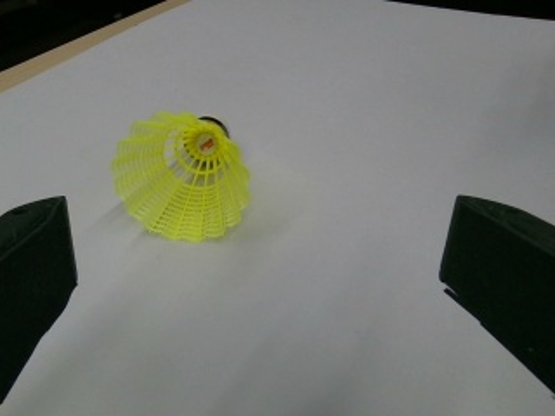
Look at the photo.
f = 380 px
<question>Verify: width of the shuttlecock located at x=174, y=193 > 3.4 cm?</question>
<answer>Yes.</answer>
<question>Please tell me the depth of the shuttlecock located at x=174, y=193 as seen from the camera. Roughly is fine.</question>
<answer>Roughly 20 cm.</answer>
